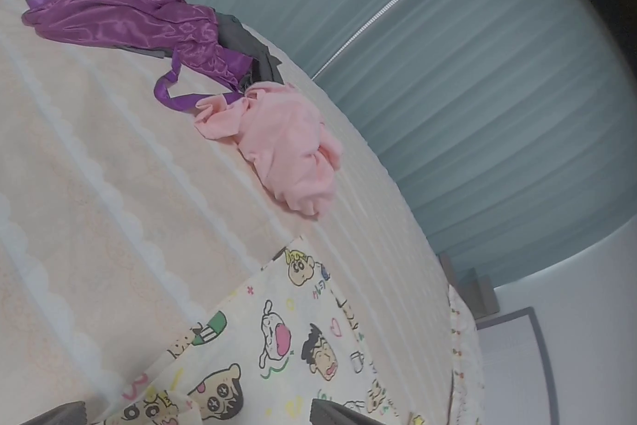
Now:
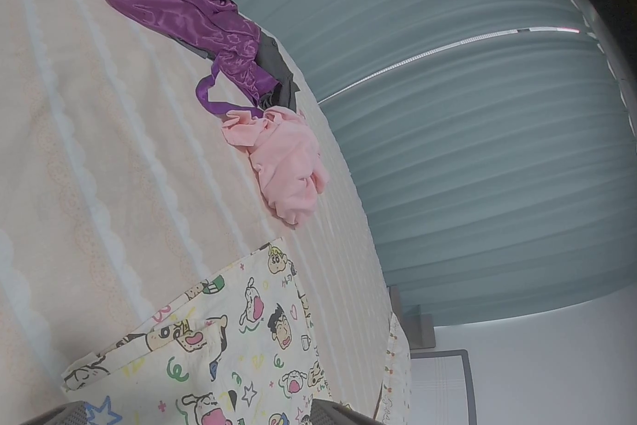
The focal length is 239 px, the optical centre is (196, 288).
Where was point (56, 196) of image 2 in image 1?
out of view
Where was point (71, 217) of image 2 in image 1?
out of view
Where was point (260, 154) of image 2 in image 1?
[249, 141]
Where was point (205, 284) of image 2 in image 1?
[197, 330]
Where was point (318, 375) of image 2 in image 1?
[379, 396]
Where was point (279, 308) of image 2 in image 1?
[313, 330]
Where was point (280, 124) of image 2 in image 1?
[264, 99]
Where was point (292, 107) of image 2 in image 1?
[277, 80]
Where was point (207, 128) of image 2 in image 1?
[175, 128]
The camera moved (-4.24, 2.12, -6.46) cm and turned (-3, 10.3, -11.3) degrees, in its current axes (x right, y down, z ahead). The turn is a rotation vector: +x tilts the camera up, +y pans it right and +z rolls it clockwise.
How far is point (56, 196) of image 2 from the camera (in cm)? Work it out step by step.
Match in image 1: out of view, so can't triangulate
Depth ≈ 15.1 cm
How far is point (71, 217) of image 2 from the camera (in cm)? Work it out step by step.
Match in image 1: out of view, so can't triangulate
Depth ≈ 15.7 cm
